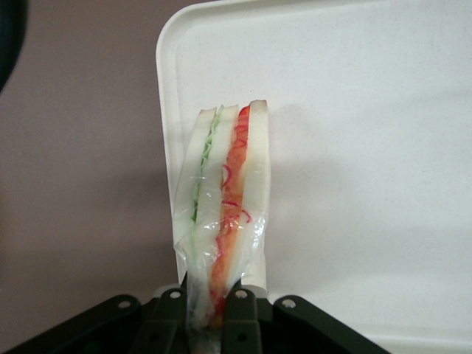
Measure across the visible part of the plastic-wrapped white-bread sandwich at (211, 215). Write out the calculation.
Physical size ≈ 4.8 cm
Opposite edges: (172, 215), (267, 215)
Size in pixels = 267 − 172 = 95 px
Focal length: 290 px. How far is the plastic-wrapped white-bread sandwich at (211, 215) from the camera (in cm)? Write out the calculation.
Depth = focal length × physical size / size in pixels = 290 × 4.8 / 95 = 14.7 cm
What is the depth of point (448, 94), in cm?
19.3
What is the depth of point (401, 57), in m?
0.19
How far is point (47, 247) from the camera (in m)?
0.28
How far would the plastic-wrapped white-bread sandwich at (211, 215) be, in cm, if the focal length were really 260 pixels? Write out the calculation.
Depth = focal length × physical size / size in pixels = 260 × 4.8 / 95 = 13.1 cm
